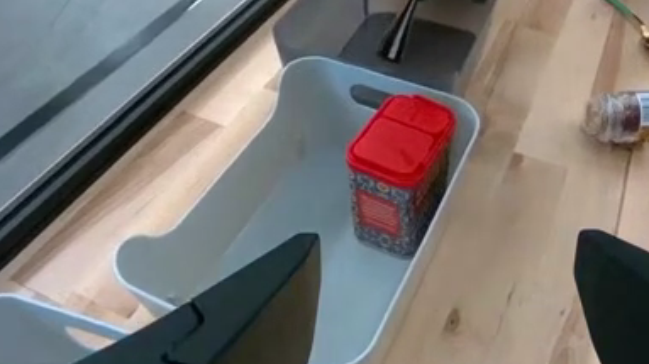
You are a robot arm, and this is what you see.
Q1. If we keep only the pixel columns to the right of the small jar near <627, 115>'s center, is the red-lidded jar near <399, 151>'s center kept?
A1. no

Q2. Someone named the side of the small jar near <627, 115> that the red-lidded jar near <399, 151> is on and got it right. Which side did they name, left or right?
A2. left

